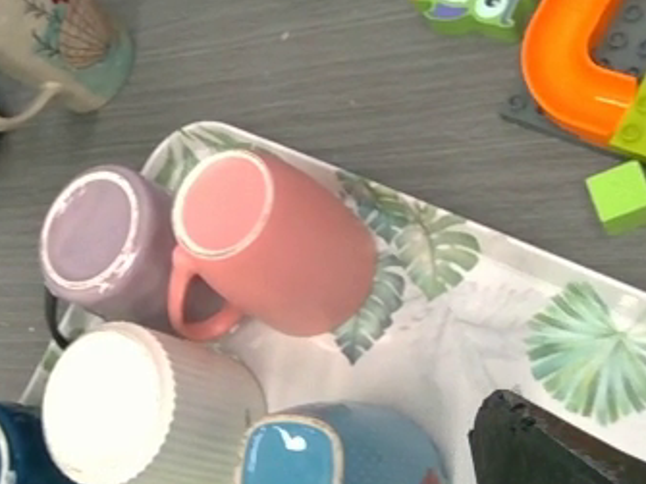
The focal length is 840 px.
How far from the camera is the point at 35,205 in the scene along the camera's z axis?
24.06 inches

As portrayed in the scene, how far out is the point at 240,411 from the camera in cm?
44.6

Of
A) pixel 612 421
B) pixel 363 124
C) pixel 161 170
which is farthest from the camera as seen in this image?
pixel 161 170

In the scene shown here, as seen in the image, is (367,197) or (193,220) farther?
(367,197)

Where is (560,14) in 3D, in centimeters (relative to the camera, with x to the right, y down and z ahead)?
(12.1, -11.7, 45.5)

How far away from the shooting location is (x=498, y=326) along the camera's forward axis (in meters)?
0.437

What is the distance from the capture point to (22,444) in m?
0.441

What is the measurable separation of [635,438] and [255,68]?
1.075 feet

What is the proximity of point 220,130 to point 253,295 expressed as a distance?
156mm

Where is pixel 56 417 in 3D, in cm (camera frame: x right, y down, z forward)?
(-13.7, 9.0, 41.3)

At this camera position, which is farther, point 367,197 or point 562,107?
point 367,197

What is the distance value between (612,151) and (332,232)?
5.89 inches

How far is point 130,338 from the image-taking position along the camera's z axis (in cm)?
40.9

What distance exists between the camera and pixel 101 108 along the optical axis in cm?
61.2

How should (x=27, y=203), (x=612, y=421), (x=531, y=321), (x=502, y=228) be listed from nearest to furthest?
(x=612, y=421) → (x=531, y=321) → (x=502, y=228) → (x=27, y=203)

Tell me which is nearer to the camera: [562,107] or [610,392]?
[610,392]

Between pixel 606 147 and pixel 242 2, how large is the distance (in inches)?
10.67

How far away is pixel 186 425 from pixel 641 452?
213 millimetres

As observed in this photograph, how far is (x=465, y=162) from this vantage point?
1.574 ft

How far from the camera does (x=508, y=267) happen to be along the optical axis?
445 millimetres

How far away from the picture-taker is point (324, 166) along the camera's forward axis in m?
0.493

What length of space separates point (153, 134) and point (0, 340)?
0.186 meters

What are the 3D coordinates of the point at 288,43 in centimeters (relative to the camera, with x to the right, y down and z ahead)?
(-2.4, -12.9, 55.8)
